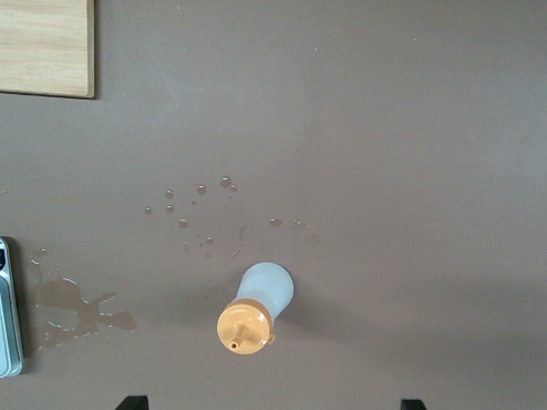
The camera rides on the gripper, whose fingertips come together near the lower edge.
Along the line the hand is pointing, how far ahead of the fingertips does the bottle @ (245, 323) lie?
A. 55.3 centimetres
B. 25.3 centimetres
B

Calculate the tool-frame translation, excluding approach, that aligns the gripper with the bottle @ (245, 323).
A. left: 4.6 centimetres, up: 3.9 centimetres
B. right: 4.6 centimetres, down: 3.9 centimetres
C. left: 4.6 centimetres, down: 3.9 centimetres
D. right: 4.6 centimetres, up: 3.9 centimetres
C

